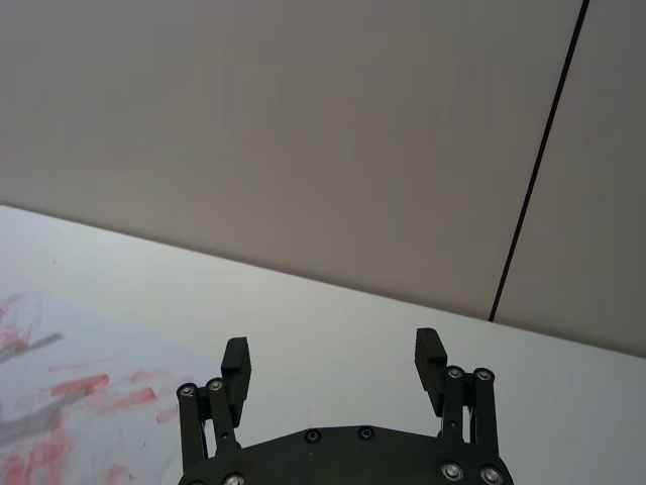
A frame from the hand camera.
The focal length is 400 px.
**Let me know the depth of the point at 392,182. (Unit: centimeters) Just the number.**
42.4

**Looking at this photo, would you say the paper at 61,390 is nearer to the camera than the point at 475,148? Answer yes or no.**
Yes

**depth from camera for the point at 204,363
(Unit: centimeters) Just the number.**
35.5

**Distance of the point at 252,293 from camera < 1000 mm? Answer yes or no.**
Yes

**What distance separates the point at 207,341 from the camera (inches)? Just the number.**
15.0

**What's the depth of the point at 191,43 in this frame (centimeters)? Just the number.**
43.1

